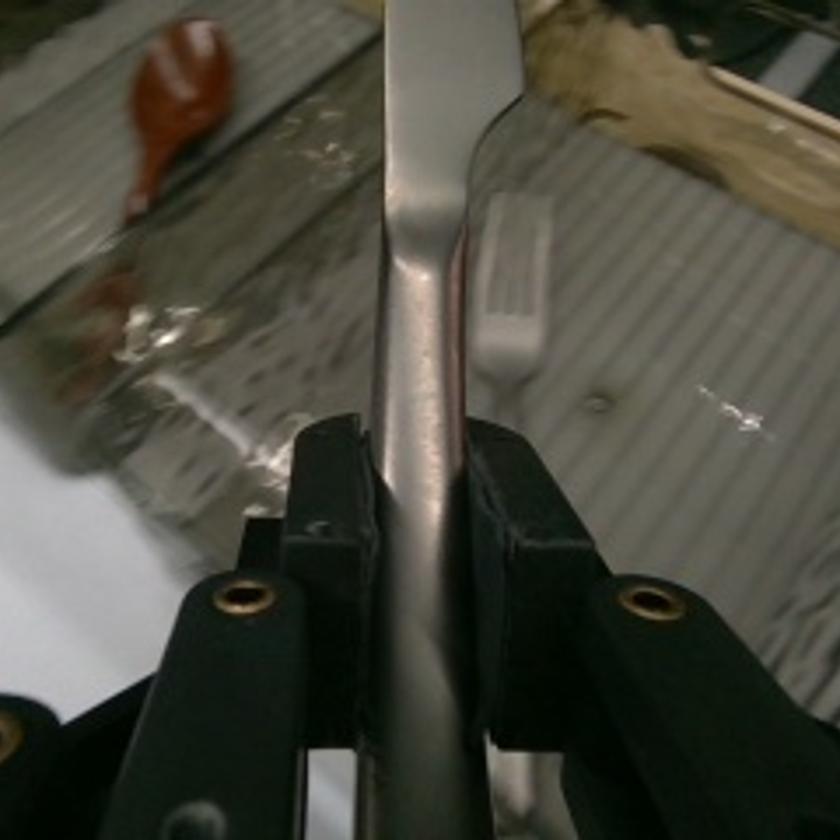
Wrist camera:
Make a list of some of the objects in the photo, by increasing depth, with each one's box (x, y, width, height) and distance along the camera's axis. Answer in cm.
- white plastic fork: [469, 192, 84, 238]; 25.6 cm
- red spoon: [126, 18, 108, 206]; 30.2 cm

